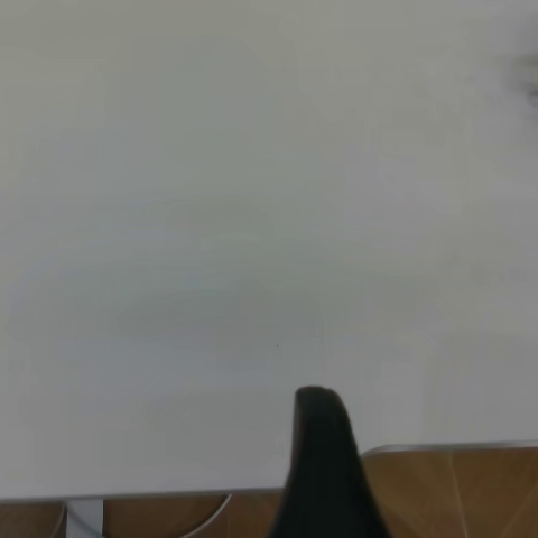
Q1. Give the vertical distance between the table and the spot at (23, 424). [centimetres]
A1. 0.0

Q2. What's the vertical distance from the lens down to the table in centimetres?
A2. 46.3

